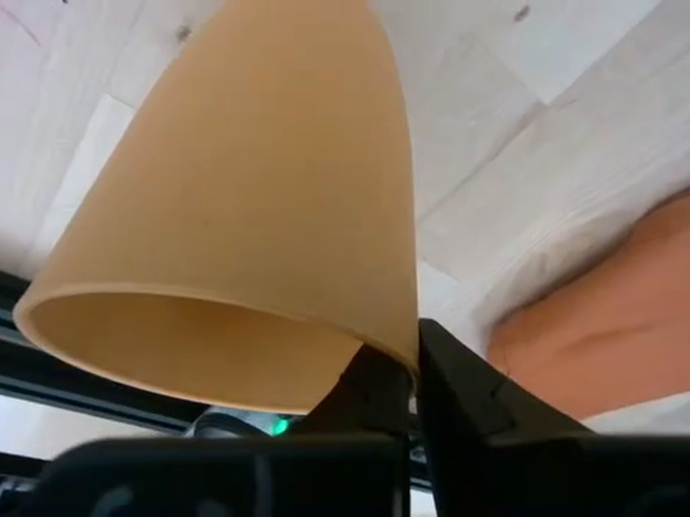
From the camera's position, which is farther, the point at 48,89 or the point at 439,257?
the point at 439,257

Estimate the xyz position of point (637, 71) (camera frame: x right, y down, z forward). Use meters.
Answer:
(0.116, -0.074, 0.178)

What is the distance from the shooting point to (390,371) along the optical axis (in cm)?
7.8

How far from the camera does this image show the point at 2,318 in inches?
8.62

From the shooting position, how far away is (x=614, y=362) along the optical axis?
320 mm

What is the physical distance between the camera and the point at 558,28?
16.5cm

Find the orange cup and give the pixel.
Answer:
(249, 216)

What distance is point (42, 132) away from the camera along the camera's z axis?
0.18m

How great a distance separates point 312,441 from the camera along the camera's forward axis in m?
0.04

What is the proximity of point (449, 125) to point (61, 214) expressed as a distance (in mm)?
170

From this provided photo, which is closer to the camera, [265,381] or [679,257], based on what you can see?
[265,381]

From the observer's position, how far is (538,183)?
214 mm

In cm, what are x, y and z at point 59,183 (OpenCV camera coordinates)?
(-11.6, -3.1, 19.5)

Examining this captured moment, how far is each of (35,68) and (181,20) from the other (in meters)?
0.05

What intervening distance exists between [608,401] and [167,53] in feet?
1.26

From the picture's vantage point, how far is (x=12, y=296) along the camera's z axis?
0.22 m

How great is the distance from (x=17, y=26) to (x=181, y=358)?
12.2 centimetres

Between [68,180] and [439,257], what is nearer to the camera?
[68,180]
